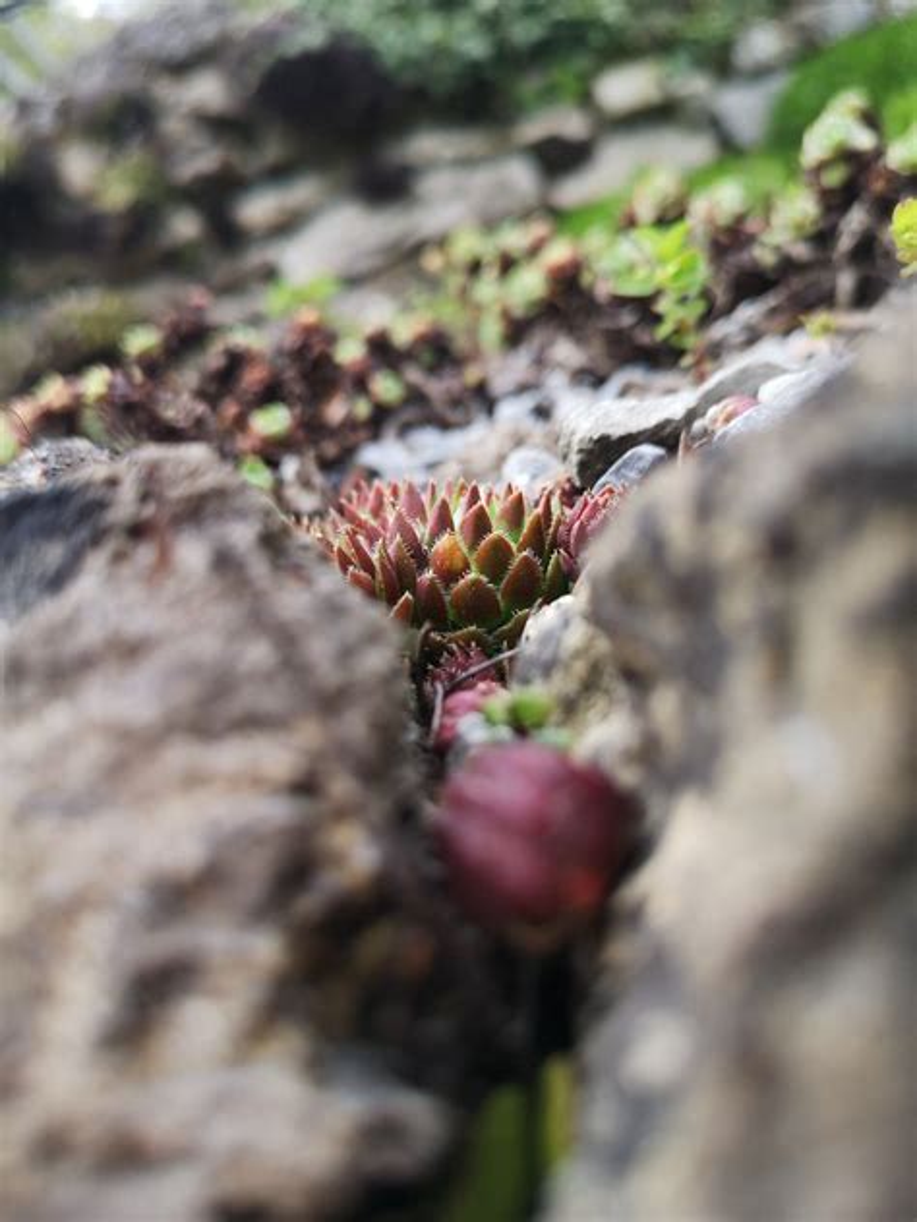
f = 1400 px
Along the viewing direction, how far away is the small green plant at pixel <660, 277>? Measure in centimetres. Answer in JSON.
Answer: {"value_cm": 50.0}
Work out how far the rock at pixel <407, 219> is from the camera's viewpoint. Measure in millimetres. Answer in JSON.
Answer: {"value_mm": 983}
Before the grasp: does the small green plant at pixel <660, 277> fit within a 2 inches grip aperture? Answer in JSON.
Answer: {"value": true}
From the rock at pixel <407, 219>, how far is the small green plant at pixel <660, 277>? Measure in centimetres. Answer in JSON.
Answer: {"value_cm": 51.9}
